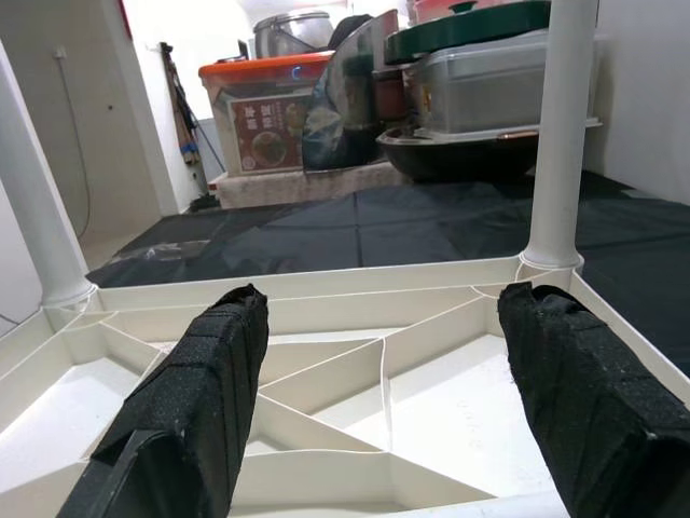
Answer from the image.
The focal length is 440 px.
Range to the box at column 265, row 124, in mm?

1153mm

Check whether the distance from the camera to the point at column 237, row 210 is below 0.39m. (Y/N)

N

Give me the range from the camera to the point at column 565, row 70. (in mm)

326mm

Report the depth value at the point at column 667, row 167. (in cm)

63.2cm

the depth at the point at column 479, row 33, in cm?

75.1cm

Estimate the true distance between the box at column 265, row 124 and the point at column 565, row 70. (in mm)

932mm

